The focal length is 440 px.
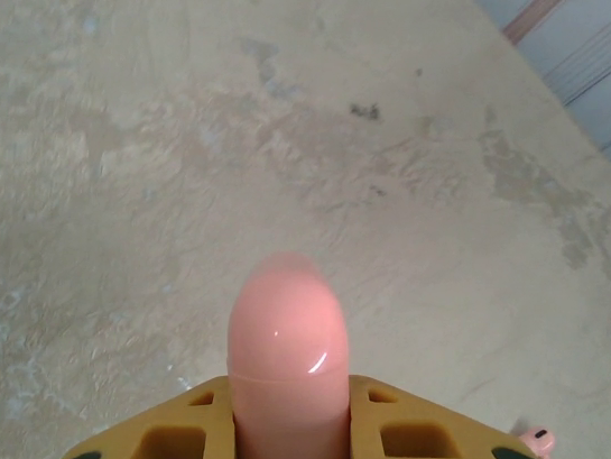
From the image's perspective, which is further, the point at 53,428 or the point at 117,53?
the point at 117,53

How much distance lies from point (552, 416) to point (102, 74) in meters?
0.349

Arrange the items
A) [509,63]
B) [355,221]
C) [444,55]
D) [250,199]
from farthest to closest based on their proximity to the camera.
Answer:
1. [509,63]
2. [444,55]
3. [355,221]
4. [250,199]

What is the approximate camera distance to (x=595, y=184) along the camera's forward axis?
18.72 inches

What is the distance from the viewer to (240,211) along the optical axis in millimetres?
245

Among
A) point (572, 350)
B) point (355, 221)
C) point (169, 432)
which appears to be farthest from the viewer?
point (572, 350)

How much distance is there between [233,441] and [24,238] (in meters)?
0.162

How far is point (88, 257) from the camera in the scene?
0.638 feet

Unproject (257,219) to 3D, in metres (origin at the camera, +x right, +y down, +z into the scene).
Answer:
(-0.027, -0.006, 0.248)

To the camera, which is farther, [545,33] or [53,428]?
[545,33]

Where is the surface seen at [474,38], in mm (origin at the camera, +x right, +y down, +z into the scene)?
(191, -215, 503)

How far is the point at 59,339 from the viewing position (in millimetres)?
174

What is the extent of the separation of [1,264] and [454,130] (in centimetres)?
35.1

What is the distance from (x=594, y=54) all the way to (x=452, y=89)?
0.263m

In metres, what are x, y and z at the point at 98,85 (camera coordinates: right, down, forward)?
(-0.116, -0.080, 0.239)

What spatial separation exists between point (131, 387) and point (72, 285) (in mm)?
51

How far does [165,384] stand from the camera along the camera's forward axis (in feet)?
0.608

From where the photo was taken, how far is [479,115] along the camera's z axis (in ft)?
1.396

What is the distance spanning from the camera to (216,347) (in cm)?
20.3

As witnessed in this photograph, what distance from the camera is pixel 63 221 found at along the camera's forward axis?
196mm

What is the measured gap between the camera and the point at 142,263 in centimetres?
20.5

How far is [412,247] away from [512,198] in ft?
0.474

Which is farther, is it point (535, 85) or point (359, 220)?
point (535, 85)
